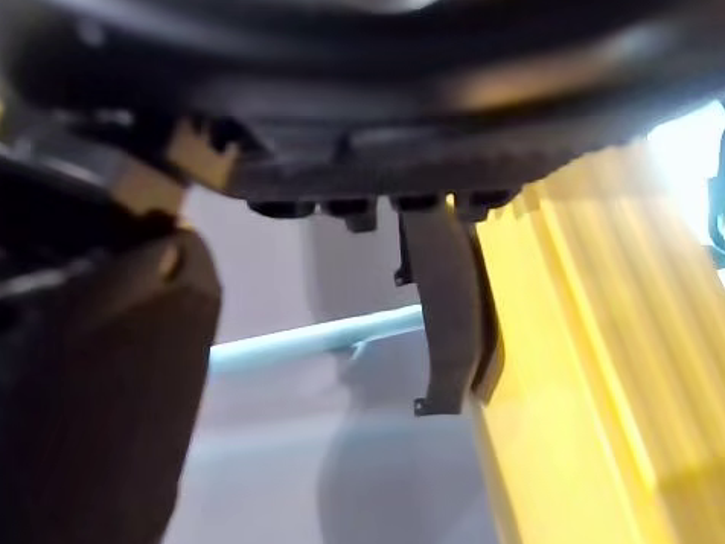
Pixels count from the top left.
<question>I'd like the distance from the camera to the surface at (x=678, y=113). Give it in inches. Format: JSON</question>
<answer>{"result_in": 2.3}</answer>
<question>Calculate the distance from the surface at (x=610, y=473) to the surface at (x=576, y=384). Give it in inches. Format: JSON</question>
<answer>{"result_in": 0.9}</answer>
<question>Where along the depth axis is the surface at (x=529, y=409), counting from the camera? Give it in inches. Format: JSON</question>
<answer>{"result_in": 7.5}</answer>
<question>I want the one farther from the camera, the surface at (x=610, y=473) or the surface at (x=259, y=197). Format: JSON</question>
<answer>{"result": "surface at (x=610, y=473)"}</answer>
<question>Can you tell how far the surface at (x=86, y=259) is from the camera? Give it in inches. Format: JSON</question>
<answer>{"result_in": 1.8}</answer>
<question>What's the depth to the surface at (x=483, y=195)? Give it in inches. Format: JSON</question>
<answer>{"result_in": 3.4}</answer>
